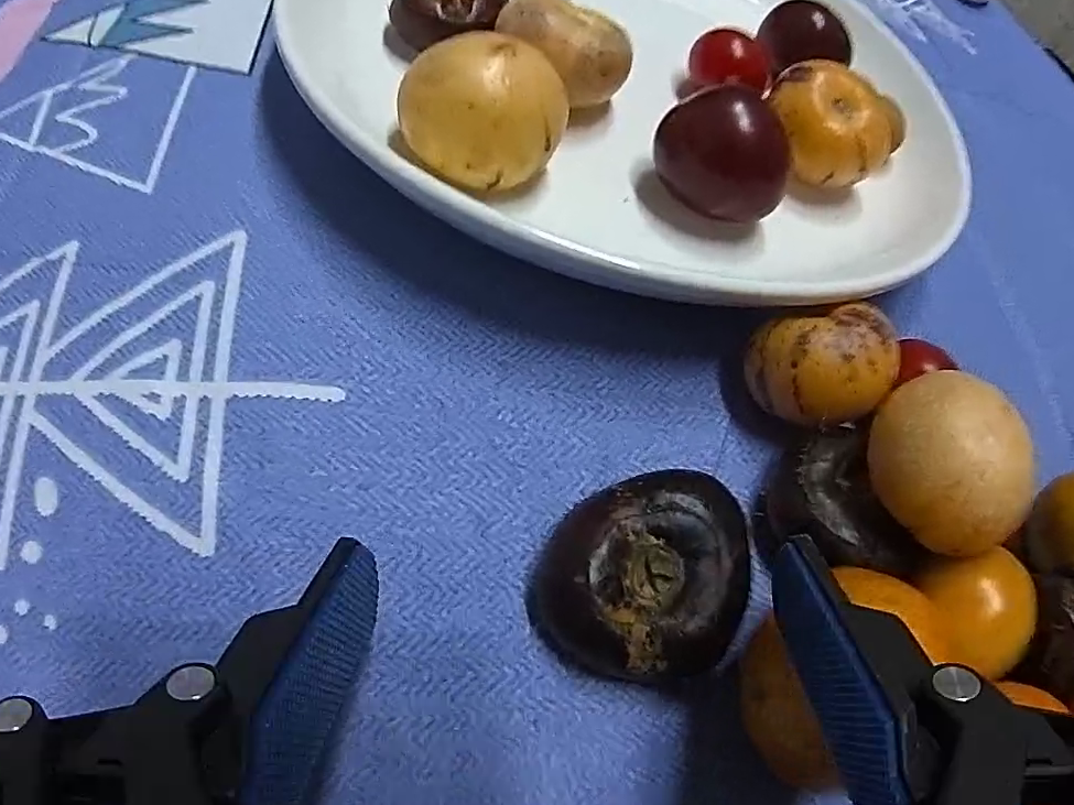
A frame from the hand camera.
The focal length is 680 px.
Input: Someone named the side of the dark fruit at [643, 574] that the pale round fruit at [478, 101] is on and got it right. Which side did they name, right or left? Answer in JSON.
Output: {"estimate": "left"}
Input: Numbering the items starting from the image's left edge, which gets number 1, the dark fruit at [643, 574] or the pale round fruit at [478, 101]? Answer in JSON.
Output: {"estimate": "the pale round fruit"}
